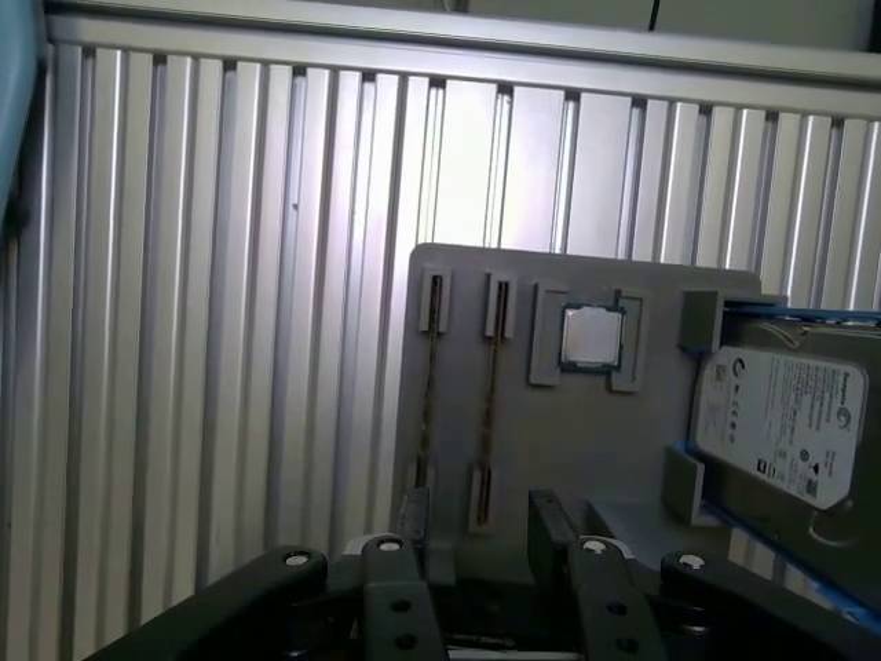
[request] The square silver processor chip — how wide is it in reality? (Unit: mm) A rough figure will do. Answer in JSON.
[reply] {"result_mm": 32}
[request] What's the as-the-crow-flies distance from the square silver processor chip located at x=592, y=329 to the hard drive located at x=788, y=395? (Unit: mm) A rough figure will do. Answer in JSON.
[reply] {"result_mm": 100}
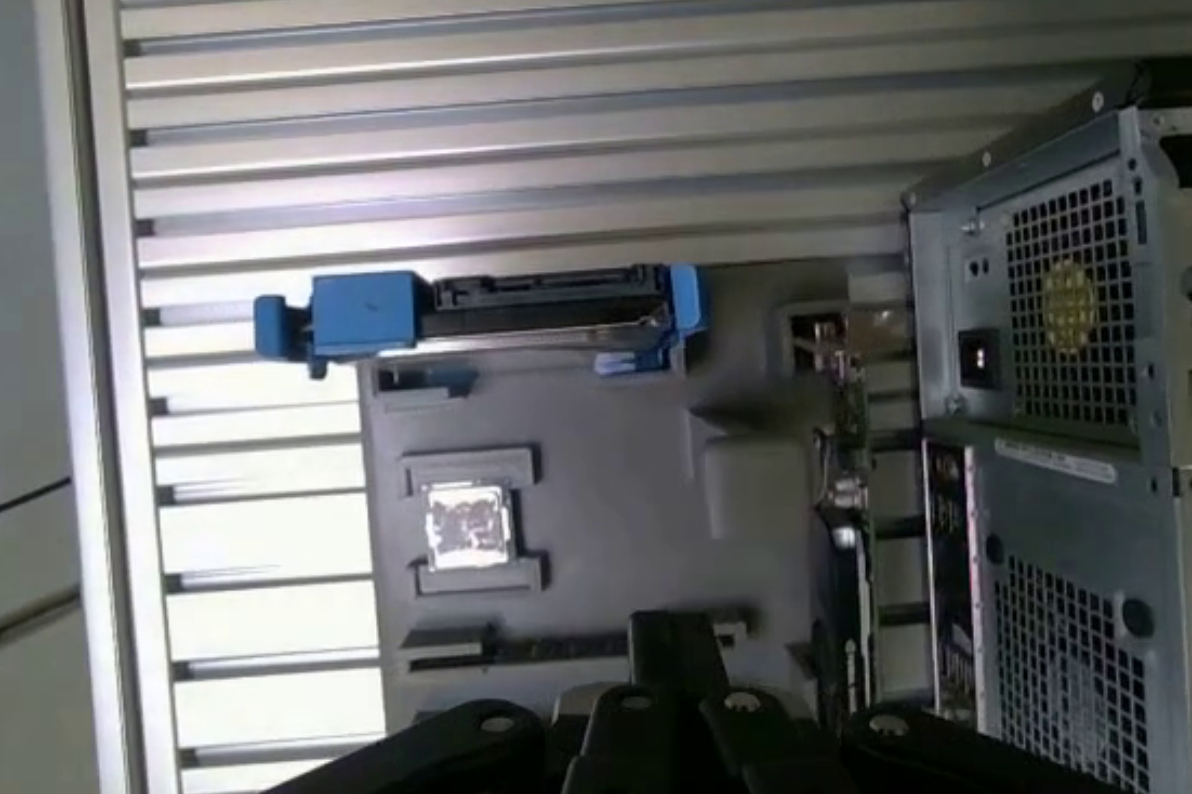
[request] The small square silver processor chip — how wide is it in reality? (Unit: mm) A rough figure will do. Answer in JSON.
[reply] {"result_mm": 36}
